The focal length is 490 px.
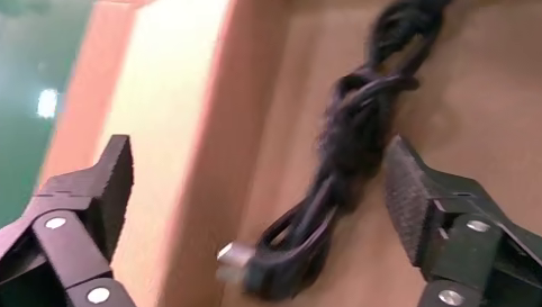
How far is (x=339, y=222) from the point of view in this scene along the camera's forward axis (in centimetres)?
30.2

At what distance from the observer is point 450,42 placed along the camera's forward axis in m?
0.312

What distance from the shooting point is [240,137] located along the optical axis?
1.136ft

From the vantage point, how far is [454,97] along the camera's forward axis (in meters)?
0.300

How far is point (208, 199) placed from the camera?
32.6 centimetres

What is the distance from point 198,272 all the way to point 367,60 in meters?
0.172

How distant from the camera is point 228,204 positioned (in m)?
0.341

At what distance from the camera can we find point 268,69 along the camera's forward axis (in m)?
0.363

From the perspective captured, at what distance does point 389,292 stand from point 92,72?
35.5cm

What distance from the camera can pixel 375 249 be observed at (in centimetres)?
29.4

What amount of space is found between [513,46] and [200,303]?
245 mm

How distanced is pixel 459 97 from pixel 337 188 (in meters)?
0.091

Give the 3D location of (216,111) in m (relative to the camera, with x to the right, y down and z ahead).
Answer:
(-0.037, -0.028, 0.326)

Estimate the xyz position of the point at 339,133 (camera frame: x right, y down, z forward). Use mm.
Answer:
(38, -12, 285)

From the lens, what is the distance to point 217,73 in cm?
32.5

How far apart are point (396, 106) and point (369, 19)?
0.238ft

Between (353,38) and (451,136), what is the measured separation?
0.333ft

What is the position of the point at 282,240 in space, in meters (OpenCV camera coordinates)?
(0.006, 0.051, 0.295)
